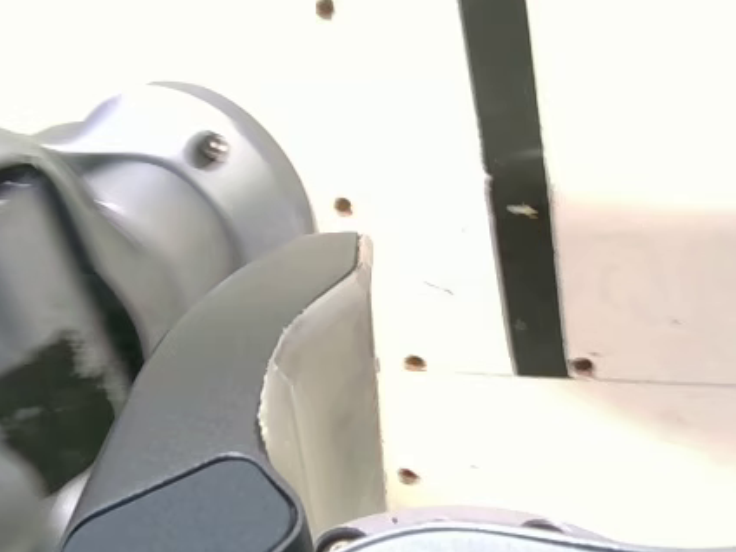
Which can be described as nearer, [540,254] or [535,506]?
[540,254]

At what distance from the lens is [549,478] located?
278mm

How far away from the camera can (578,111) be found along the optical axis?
199 mm

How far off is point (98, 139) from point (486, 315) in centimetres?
15.1

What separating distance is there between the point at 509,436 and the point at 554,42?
0.154 metres

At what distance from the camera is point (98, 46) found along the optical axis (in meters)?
0.245

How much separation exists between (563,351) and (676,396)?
0.042m

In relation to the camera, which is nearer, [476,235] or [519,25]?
[519,25]

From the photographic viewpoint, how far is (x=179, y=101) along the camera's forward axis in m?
0.232

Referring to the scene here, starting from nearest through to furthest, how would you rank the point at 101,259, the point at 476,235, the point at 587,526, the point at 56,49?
the point at 101,259
the point at 476,235
the point at 56,49
the point at 587,526

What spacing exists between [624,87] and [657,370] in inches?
3.93

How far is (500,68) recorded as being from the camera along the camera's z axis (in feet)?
0.658

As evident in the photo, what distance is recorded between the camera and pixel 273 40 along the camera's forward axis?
0.724 ft

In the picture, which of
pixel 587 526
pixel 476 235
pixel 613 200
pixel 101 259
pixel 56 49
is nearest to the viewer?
pixel 101 259

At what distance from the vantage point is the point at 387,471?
1.017 ft

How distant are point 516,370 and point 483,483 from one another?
2.62 inches

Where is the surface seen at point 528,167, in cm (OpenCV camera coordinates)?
(5.0, -3.4, 21.3)

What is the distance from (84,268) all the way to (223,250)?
65 mm

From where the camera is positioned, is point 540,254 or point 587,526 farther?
point 587,526

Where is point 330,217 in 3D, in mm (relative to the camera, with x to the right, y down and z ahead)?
(-14, -21, 249)

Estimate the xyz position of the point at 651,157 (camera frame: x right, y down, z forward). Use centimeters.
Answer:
(8.3, -3.5, 19.8)

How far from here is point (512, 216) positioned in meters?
0.223

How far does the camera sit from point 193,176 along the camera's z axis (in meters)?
0.230
